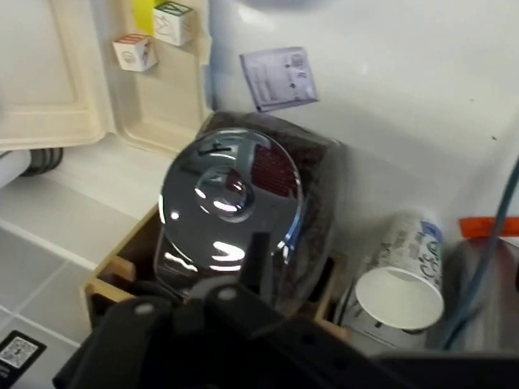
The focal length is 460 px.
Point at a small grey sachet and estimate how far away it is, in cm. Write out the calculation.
Position in the image: (279, 79)
Edge pixels: (272, 49), (284, 108)
Apparent size = sqrt((284 - 272)^2 + (108 - 49)^2) = 60 px
Physical size: about 6.5 cm
Distance from the camera = focal length * physical size / apparent size = 460 * 6.5 / 60 = 49.8 cm
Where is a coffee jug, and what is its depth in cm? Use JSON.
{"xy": [230, 190], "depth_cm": 41.0}
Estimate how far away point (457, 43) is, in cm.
41.0
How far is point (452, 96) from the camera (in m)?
0.44
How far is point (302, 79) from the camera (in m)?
0.48
